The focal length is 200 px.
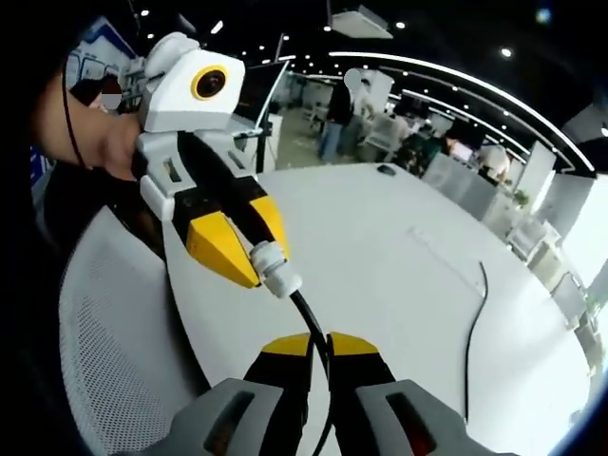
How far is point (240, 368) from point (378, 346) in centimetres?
20.4

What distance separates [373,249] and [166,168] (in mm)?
423

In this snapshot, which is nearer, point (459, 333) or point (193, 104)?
point (193, 104)

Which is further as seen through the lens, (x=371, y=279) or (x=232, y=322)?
(x=371, y=279)

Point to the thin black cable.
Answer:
[311,322]

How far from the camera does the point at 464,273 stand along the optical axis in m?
0.442

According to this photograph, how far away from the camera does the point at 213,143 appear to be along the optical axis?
0.442 feet

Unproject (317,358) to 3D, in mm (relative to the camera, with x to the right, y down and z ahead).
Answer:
(6, 168, 239)

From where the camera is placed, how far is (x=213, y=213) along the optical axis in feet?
0.341

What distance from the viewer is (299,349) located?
82mm

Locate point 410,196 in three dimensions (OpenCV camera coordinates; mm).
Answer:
(410, -167, 762)

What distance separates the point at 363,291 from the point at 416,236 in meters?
0.293

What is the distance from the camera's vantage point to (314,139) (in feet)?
13.162

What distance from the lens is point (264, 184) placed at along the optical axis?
580 millimetres

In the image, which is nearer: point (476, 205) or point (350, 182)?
point (350, 182)

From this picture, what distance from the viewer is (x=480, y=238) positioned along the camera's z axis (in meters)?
0.639

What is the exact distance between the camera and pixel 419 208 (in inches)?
26.94

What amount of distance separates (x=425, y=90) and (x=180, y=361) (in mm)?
6090
